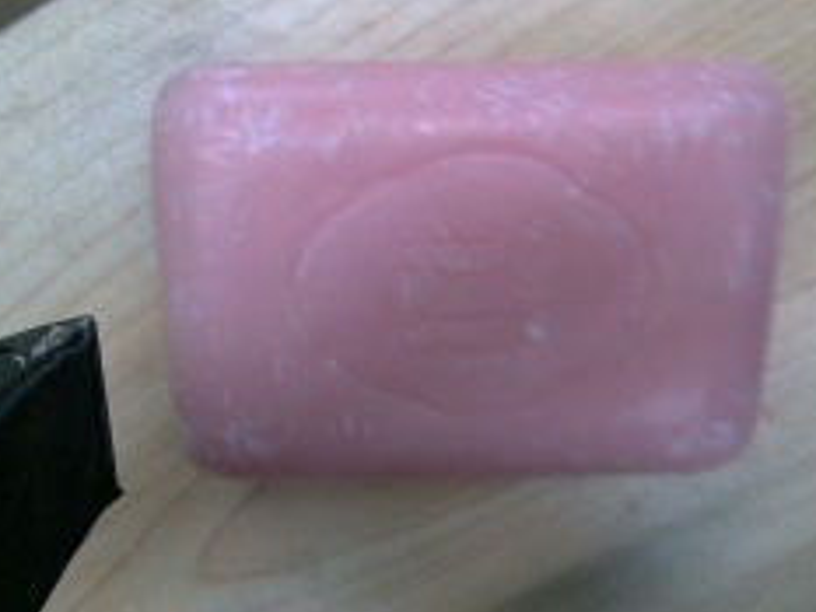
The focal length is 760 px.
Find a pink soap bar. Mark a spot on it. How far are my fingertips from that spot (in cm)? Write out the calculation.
Where the fingertips would meet: at (471, 383), depth ≈ 11.4 cm
Pink soap bar: at (471, 239), depth ≈ 8.9 cm
Ahead = object depth - fingertip depth = 8.9 - 11.4 = -2.5 cm
Right of the fingertips ≈ -0.2 cm
Down from the fingertips ≈ -1.8 cm
Distance = √(ahead² + right² + down²) = √((-2.5)² + (-0.2)² + (-1.8)²) = 3.1 cm
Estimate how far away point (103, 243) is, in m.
0.118
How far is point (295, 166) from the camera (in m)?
0.088
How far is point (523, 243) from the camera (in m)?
0.090
